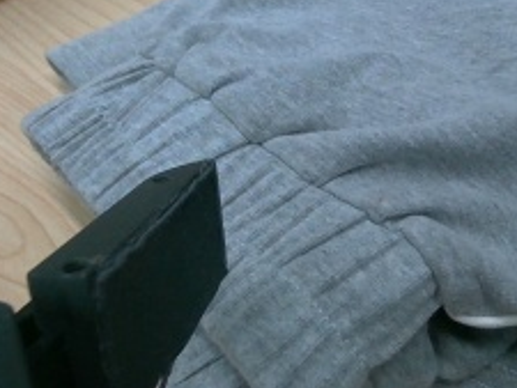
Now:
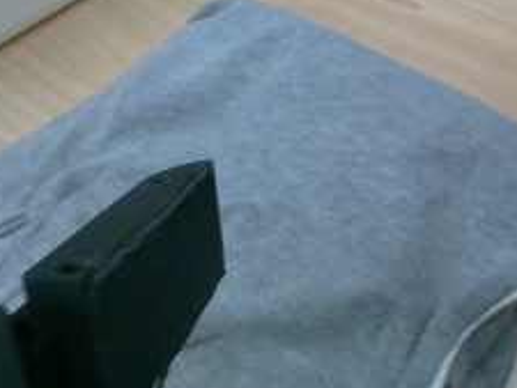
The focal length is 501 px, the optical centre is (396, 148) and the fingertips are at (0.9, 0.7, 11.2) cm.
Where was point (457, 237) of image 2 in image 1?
out of view
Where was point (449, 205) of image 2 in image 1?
out of view
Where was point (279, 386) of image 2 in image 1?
[454, 204]
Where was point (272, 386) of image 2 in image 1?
[447, 204]
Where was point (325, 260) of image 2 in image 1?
[484, 96]
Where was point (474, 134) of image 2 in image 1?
out of view
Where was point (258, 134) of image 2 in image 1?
[376, 9]
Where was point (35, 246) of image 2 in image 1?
[167, 87]
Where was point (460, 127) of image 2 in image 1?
out of view
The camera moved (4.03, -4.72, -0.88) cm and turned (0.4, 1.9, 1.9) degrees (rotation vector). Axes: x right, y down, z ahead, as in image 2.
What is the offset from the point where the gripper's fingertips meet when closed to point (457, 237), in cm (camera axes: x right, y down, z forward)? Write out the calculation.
Match in image 1: out of view, so can't triangulate
Estimated depth ~ 15.7 cm
Right of the camera = (x - centre x) * depth / focal length = (457 - 396) * 15.7 / 501 = 1.9 cm
Down from the camera = (y - centre y) * depth / focal length = (237 - 148) * 15.7 / 501 = 2.8 cm
From the fingertips = (right, down, depth) - fingertips = (1.9, 2.8, 15.7) - (0.9, 0.7, 11.2) = (1.0, 2.1, 4.5) cm
Is that point where the fingertips would close? no
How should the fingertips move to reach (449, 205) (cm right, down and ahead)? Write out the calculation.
Match in image 1: out of view, so can't triangulate
Estimated depth ~ 16.1 cm
Right of the camera = (x - centre x) * depth / focal length = (449 - 396) * 16.1 / 501 = 1.7 cm
Down from the camera = (y - centre y) * depth / focal length = (205 - 148) * 16.1 / 501 = 1.8 cm
From the fingertips = (right, down, depth) - fingertips = (1.7, 1.8, 16.1) - (0.9, 0.7, 11.2) = (0.8, 1.1, 4.9) cm
Is that point where the fingertips would close? no
